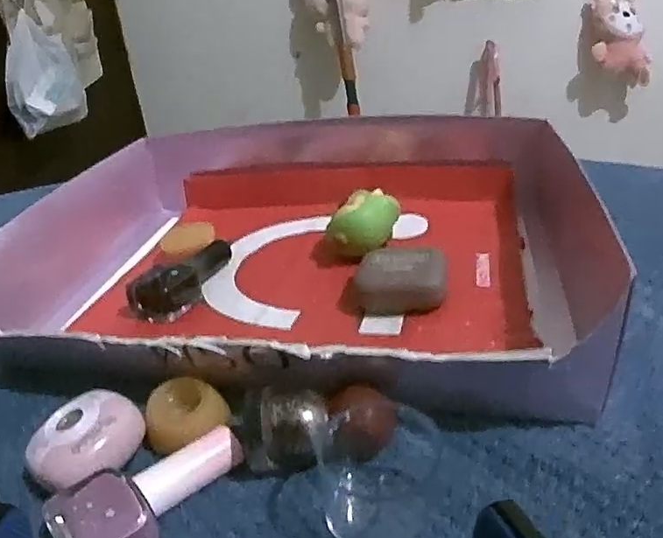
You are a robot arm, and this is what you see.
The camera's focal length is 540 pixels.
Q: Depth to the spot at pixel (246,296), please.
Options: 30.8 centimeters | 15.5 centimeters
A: 30.8 centimeters
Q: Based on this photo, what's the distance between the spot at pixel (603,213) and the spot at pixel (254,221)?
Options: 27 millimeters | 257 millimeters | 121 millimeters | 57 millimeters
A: 257 millimeters
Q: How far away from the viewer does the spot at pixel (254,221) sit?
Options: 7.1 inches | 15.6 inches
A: 15.6 inches
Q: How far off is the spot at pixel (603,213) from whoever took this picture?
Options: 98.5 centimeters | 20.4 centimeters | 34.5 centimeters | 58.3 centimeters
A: 20.4 centimeters
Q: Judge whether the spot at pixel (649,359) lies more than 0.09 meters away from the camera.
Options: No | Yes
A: Yes
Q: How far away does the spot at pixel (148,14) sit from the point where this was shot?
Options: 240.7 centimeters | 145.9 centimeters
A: 145.9 centimeters
